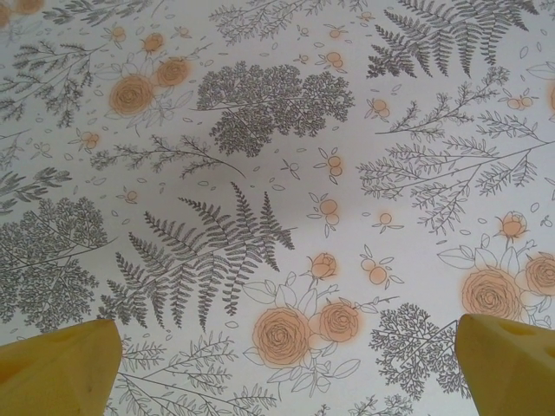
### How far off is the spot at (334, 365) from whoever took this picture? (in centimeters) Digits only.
22.8

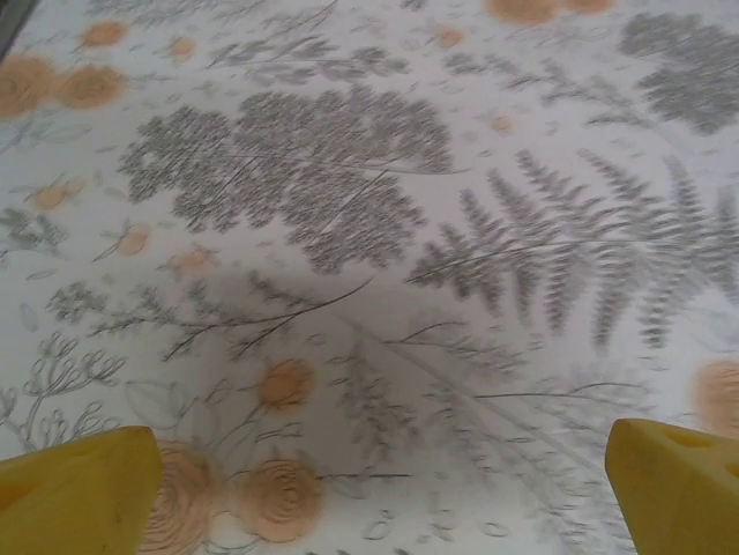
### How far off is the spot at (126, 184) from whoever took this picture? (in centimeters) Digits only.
20.6

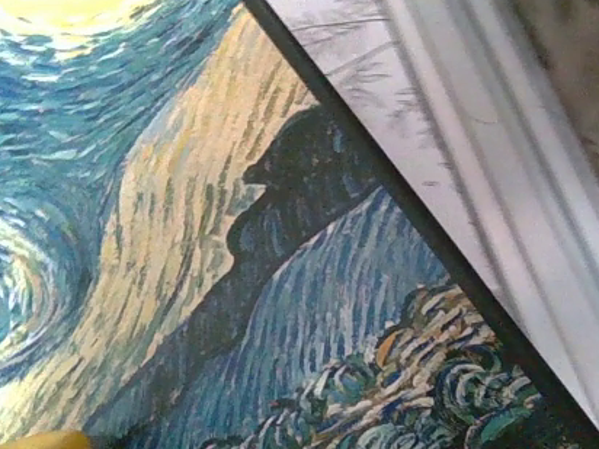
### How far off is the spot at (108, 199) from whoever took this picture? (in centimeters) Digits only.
11.7

